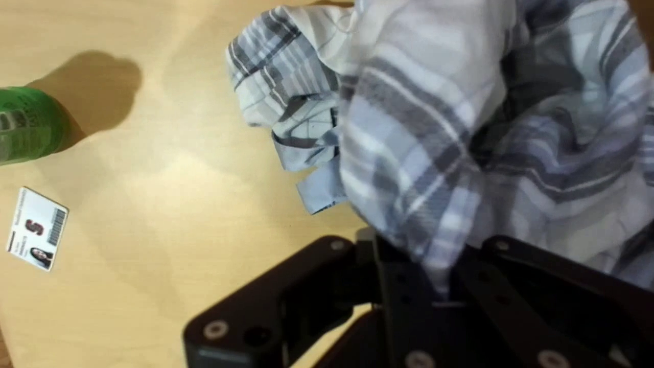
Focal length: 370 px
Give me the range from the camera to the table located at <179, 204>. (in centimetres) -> Its depth is about 37.8 centimetres.
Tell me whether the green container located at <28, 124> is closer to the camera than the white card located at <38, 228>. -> yes
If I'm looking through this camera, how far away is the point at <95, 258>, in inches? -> Roughly 16.0 inches from the viewpoint.
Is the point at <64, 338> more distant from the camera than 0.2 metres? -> yes
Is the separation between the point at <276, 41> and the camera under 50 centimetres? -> yes
